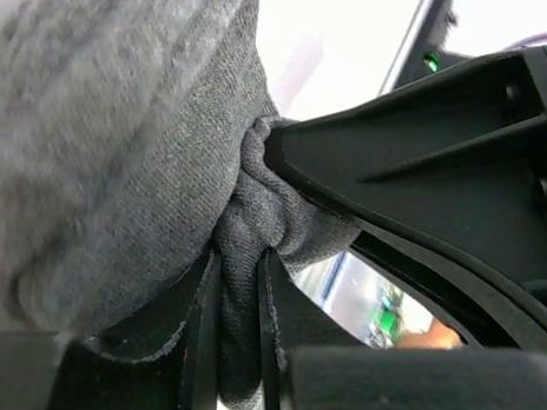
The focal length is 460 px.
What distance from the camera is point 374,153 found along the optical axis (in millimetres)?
133

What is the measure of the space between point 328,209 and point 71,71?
79 mm

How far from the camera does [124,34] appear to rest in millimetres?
93

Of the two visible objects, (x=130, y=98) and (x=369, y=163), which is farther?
(x=369, y=163)

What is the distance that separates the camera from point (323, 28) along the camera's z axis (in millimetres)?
184

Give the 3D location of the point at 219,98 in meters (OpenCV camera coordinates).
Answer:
(-0.015, -0.029, 0.126)

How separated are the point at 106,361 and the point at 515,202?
109mm

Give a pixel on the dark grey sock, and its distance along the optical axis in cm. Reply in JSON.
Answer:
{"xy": [123, 126], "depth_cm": 9.9}

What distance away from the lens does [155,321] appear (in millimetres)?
85

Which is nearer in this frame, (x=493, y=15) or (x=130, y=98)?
(x=130, y=98)

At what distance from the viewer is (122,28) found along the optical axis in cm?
9.2

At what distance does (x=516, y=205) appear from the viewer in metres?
0.117

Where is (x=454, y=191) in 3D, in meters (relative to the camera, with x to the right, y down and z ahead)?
(0.048, -0.004, 0.123)

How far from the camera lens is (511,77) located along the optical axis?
4.94 inches

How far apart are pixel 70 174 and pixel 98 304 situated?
0.035 metres

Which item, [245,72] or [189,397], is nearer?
[189,397]

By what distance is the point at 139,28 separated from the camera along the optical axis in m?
0.096

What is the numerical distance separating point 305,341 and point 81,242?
0.055 m
